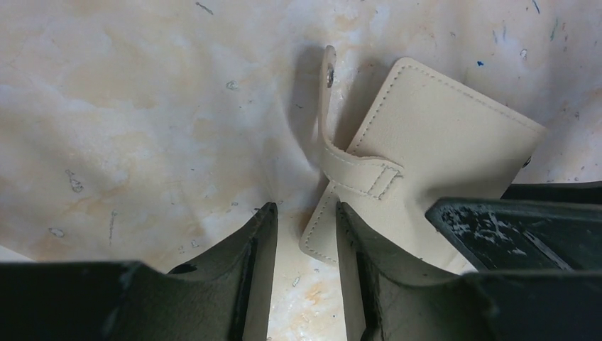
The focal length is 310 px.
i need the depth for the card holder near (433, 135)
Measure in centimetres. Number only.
13.5
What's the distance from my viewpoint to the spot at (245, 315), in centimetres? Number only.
7.3
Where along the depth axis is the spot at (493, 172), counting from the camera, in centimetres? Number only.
14.1
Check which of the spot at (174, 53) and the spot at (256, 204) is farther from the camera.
spot at (256, 204)
